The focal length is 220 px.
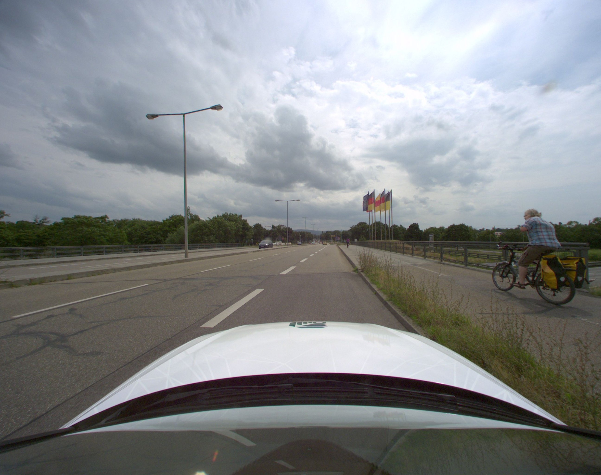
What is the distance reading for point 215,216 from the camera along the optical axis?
56348mm

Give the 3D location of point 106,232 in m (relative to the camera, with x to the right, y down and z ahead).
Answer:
(-57.04, -0.99, 64.58)

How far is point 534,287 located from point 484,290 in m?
1.07

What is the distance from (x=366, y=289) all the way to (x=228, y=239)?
5500 centimetres

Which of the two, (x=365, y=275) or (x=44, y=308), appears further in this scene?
(x=365, y=275)

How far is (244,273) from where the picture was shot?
392 inches

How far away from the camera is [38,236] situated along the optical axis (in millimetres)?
67480

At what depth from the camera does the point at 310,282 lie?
318 inches

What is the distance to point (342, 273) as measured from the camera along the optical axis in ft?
33.0

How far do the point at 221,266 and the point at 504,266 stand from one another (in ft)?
38.8

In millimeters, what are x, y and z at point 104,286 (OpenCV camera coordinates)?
(-6392, 1581, 7172)

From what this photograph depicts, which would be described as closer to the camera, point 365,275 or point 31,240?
point 365,275

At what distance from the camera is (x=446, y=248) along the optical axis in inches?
444

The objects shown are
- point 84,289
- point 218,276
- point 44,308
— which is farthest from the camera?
point 218,276

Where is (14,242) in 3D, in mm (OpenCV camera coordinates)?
(-88704, 2036, 68780)

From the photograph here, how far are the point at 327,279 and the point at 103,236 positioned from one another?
80553 millimetres

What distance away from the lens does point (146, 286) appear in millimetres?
7225

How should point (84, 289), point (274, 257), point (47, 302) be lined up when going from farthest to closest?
point (274, 257)
point (84, 289)
point (47, 302)

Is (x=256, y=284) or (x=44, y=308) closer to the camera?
(x=44, y=308)

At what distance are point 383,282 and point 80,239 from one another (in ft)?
281

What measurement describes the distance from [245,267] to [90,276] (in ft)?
20.6

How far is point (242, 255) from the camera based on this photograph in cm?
2170

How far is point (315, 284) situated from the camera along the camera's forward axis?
7628mm
